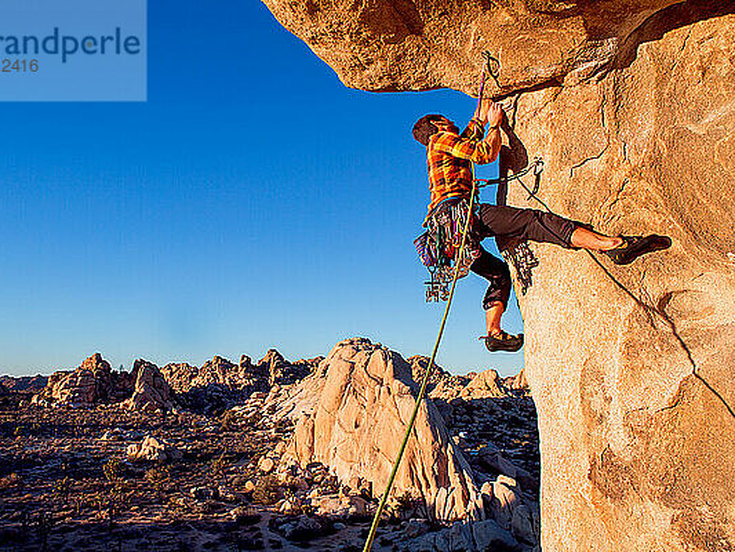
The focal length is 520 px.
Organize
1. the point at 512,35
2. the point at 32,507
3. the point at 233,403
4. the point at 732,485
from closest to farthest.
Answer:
the point at 732,485 < the point at 512,35 < the point at 32,507 < the point at 233,403

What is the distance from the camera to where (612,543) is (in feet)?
12.3

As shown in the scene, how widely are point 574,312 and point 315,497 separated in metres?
14.5

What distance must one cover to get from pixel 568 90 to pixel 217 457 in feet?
76.2

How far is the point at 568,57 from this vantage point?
3.97 meters

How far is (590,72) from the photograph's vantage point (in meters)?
4.03

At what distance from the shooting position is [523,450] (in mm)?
22954

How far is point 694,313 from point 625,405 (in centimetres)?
81

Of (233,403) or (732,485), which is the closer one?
(732,485)

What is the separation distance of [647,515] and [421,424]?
12409 millimetres

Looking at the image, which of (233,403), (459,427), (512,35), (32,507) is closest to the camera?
(512,35)

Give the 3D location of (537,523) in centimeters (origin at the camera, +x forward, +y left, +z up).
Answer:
(1265, -411, -601)

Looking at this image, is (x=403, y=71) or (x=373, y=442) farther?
(x=373, y=442)

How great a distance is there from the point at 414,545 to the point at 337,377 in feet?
28.4

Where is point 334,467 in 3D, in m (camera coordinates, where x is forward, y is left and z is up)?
(18.02, 1.17, -6.68)

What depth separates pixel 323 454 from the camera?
1899 cm

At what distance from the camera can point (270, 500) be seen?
16.8 m

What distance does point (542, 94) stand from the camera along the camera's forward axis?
4305 mm

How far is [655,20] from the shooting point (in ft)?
12.5

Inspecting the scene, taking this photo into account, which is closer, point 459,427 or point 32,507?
point 32,507

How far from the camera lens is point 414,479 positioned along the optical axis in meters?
15.1

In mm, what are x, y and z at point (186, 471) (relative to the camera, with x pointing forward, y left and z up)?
(20984, 7424, -8015)

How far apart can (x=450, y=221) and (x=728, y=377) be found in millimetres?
2237
